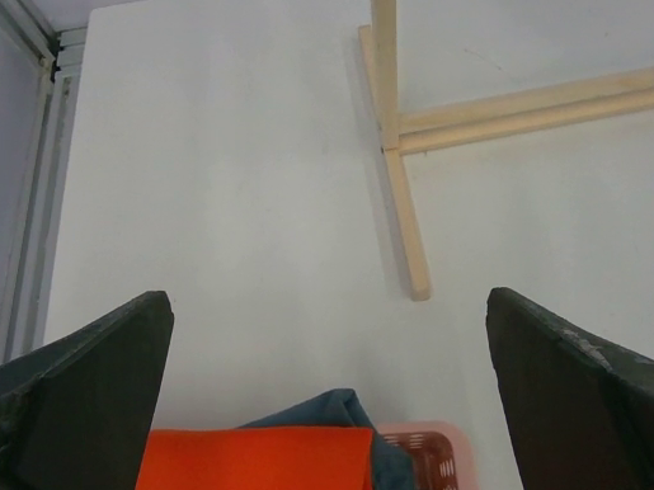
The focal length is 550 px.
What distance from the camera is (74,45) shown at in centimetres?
61.6

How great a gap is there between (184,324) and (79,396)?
13.89 inches

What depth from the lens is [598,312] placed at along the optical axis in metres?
0.40

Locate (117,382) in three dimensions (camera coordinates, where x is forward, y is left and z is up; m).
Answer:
(0.113, 0.043, -0.028)

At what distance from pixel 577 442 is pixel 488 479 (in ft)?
1.00

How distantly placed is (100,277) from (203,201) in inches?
4.24

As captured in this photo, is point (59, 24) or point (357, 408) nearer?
point (357, 408)

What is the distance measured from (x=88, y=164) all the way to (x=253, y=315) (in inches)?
9.06

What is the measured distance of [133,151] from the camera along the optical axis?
0.52 metres

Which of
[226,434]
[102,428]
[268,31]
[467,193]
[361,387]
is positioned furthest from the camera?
[268,31]

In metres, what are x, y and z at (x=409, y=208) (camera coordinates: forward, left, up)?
(0.430, -0.065, 0.029)

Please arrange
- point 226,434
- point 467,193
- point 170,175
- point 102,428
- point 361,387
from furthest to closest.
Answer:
point 170,175 > point 467,193 > point 361,387 > point 226,434 > point 102,428

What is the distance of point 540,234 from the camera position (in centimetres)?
43.2

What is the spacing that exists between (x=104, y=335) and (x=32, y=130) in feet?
1.87

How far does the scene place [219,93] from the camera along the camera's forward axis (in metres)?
0.54

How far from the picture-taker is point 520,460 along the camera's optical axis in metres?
0.12

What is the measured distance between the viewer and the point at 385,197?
1.521ft

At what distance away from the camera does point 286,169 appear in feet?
1.60

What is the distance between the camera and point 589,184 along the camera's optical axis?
44.4 cm

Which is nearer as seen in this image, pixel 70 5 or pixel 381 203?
pixel 381 203

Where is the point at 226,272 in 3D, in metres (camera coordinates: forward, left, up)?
(0.454, 0.082, -0.022)

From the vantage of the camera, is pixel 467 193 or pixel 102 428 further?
pixel 467 193

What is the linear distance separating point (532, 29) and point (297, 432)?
17.27 inches
